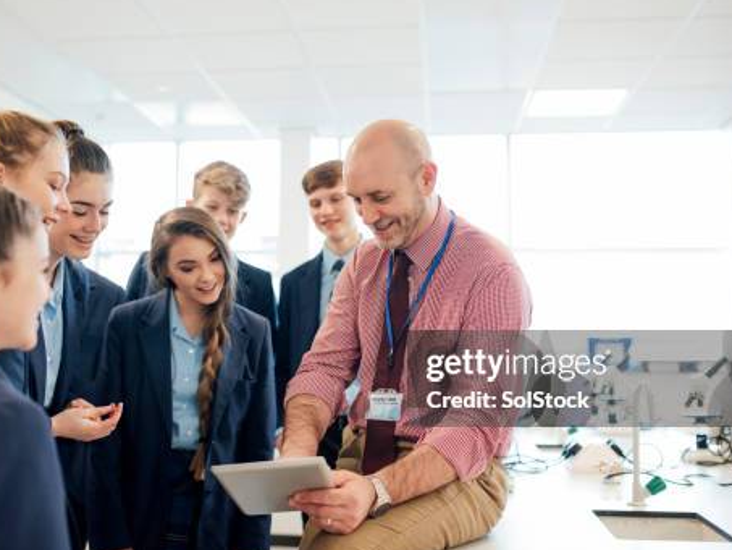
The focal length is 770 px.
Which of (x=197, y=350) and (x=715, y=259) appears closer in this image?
(x=197, y=350)

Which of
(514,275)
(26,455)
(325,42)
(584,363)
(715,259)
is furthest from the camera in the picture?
(715,259)

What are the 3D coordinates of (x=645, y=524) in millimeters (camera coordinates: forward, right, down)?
(2266, 800, 717)

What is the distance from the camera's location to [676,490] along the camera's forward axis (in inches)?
102

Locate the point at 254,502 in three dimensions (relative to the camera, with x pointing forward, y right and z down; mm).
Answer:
(1464, -214, 435)

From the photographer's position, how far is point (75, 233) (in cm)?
197

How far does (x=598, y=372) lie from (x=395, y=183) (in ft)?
6.66

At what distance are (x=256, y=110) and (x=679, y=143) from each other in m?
3.95

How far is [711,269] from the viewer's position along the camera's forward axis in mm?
7190

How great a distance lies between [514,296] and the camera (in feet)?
5.55

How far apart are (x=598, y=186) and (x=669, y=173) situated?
65 centimetres

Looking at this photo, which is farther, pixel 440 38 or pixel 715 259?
pixel 715 259

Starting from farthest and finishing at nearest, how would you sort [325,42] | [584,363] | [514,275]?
[325,42], [584,363], [514,275]

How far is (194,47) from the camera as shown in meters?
4.75

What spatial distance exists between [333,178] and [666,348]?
2.81 meters

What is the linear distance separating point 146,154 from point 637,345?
210 inches

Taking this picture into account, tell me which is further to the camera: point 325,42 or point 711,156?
point 711,156

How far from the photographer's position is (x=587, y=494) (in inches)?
98.2

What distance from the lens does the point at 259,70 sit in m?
5.25

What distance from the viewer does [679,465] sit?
3139 millimetres

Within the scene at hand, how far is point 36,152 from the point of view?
5.13ft

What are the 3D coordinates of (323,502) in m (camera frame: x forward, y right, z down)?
(1.44, -0.08, 0.42)

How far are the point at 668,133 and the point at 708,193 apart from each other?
0.66 metres
